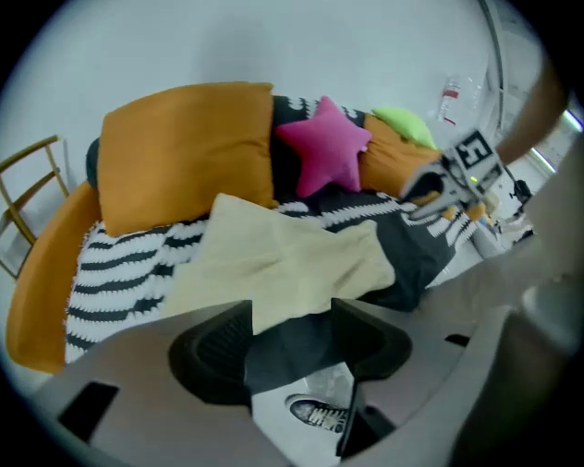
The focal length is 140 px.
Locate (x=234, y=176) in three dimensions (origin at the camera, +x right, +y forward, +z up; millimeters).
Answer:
(-128, 284, 126)

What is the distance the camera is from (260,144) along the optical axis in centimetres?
30.1

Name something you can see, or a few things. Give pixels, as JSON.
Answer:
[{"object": "shoe", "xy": [316, 414]}]

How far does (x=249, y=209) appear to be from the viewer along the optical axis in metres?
0.28

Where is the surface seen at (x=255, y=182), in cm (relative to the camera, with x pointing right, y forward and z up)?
(-8.6, 31.3, 12.1)

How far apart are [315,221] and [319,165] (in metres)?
0.18

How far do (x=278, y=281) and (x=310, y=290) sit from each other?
52mm

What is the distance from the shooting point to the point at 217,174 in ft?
0.87

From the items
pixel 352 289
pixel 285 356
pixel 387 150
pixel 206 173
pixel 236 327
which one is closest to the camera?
pixel 236 327

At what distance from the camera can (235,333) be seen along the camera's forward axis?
0.07 m

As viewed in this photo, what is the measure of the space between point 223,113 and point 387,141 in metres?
0.59

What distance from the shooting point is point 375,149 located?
0.45 metres

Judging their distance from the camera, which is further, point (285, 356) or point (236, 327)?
point (285, 356)

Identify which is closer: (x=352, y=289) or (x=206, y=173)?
(x=352, y=289)

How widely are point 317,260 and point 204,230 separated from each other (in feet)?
0.85

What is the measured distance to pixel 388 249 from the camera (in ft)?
1.02

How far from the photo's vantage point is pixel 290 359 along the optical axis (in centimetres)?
16.9

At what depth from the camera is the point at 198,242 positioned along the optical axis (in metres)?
0.27
